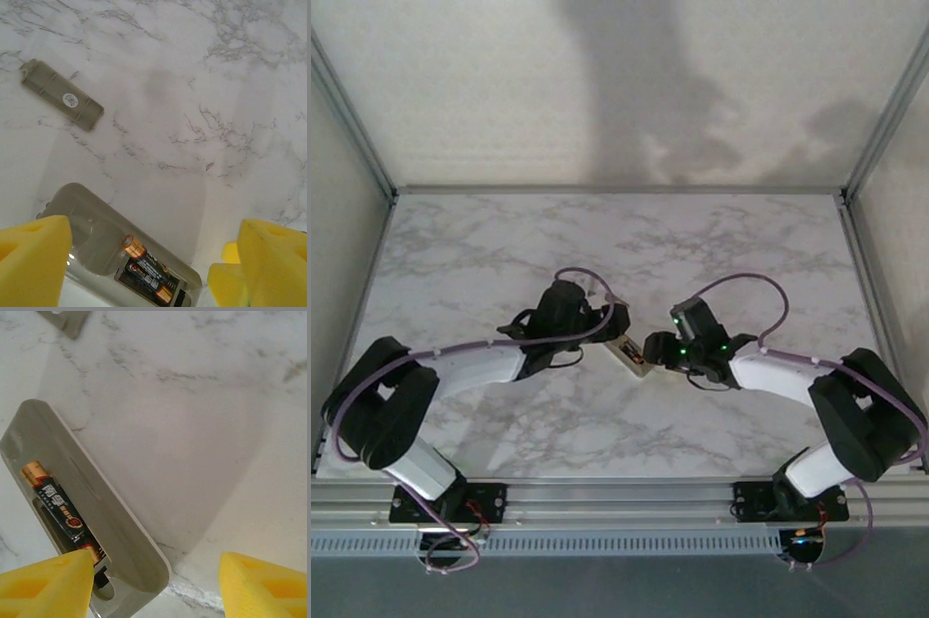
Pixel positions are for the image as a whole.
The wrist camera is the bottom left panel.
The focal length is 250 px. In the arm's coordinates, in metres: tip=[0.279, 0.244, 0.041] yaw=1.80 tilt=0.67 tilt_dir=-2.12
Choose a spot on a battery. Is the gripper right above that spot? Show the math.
Battery: at (60, 506)
Spot straight below the gripper: (186, 545)
Offset right in the image ≈ -0.051 m
Offset up in the image ≈ 0.018 m
Image right, in the arm's axes = (cos(yaw), sin(yaw)) = (cos(1.80), sin(1.80)) = (-0.227, 0.974)
Image up, in the arm's axes = (-sin(yaw), cos(yaw)) = (-0.974, -0.227)
Move = offset right · image right + offset up · image up = -0.051 · (-0.227, 0.974) + 0.018 · (-0.974, -0.227) = (-0.006, -0.054) m
Target = tip + move = (0.279, 0.244) + (-0.006, -0.054) = (0.273, 0.190) m
Length of the move = √((-0.006)² + (-0.054)²) = 0.054 m
Lined up (within 0.02 m)? 0.054 ≥ 0.02, so no
